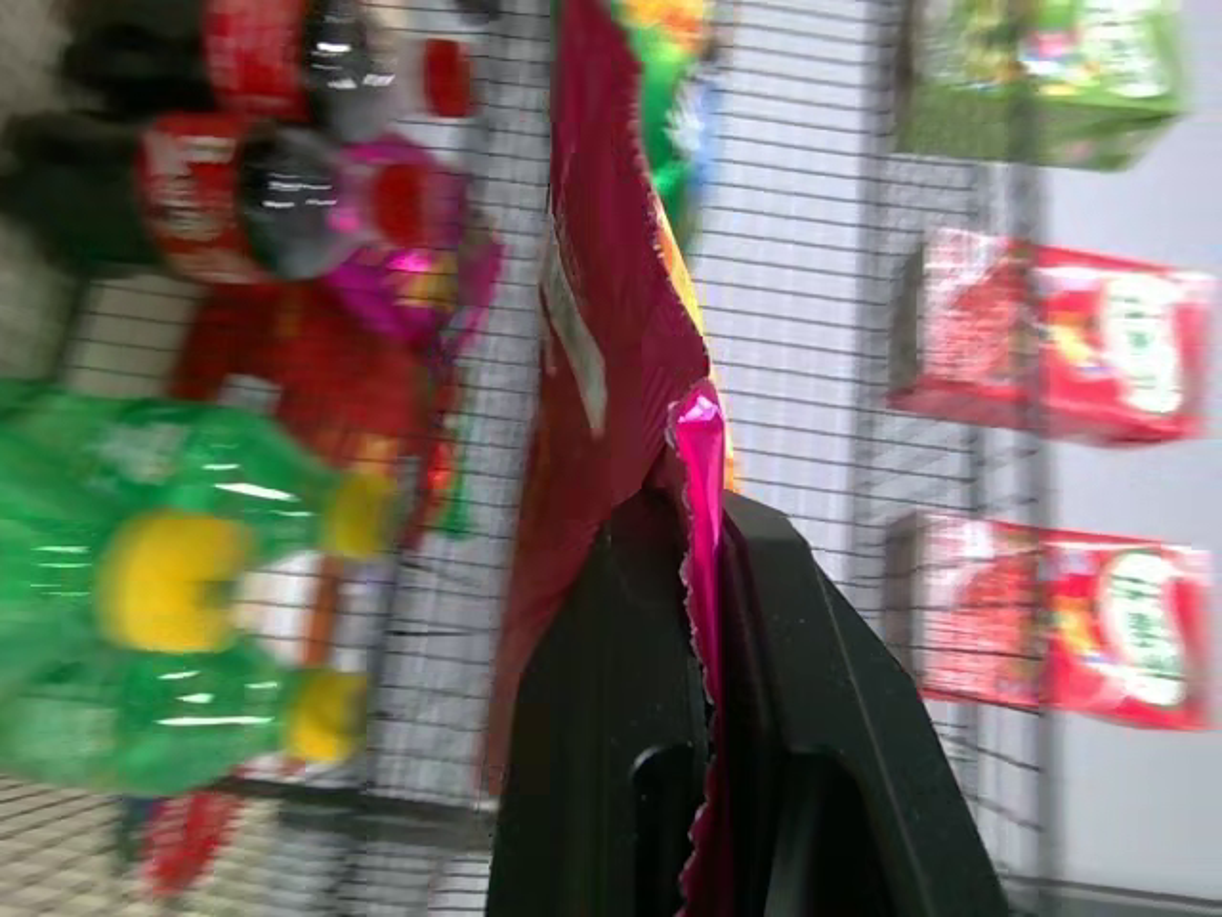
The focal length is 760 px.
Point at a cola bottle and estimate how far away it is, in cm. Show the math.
Position in the image: (210, 195)
Edge pixels: (176, 113), (176, 272)
Apparent size = 272 - 113 = 159 px
Actual size ~ 5.5 cm
Depth = focal length * actual size / apparent size = 760 * 5.5 / 159 = 26.3 cm
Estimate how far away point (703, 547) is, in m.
0.07
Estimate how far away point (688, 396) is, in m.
0.07
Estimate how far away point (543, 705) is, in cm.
6.2
